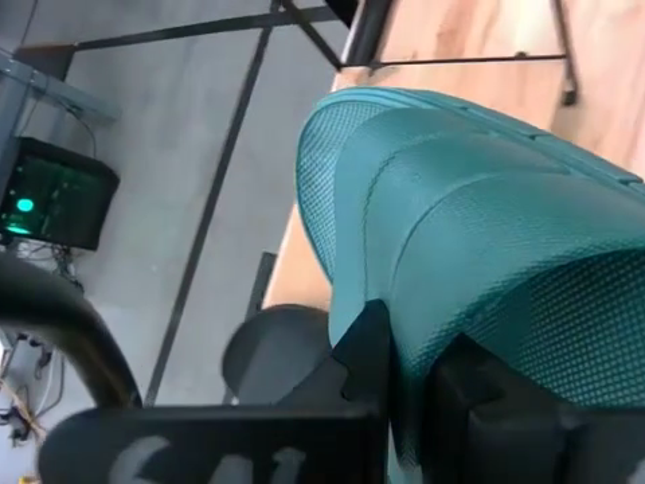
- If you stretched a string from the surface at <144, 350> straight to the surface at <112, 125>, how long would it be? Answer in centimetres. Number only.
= 151.2
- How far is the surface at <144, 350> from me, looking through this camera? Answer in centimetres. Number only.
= 210.6
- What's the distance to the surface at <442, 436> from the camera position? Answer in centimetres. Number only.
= 6.9
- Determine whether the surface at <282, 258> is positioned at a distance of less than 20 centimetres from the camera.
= no
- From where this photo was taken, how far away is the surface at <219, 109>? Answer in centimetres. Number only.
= 212.6
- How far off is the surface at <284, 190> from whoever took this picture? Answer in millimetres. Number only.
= 1721
